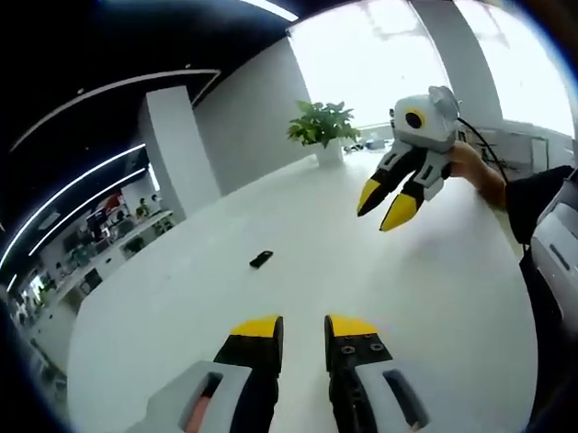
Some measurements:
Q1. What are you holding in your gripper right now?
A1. Nothing

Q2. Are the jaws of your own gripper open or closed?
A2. They are open, with a gap between the two yellow-tipped fingers.

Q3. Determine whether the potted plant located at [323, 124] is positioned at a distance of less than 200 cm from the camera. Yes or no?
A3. yes

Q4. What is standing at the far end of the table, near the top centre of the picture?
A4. It is a green leafy plant in a white pot.

